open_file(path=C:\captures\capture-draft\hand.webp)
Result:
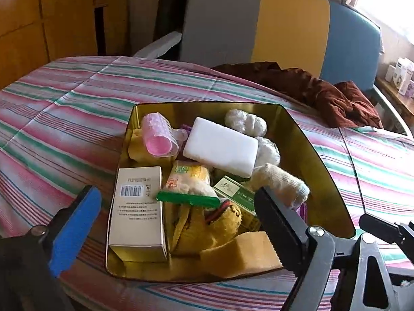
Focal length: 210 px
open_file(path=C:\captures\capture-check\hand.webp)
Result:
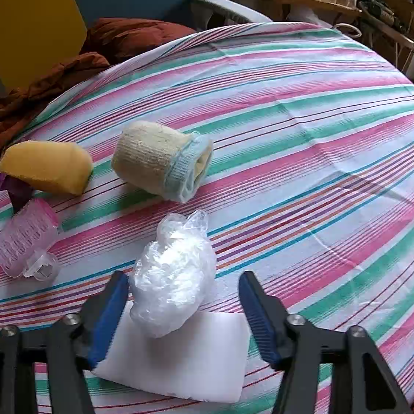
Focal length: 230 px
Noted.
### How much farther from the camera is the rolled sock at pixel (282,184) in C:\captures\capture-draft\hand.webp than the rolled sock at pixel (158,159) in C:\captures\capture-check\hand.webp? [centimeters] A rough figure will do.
7 cm

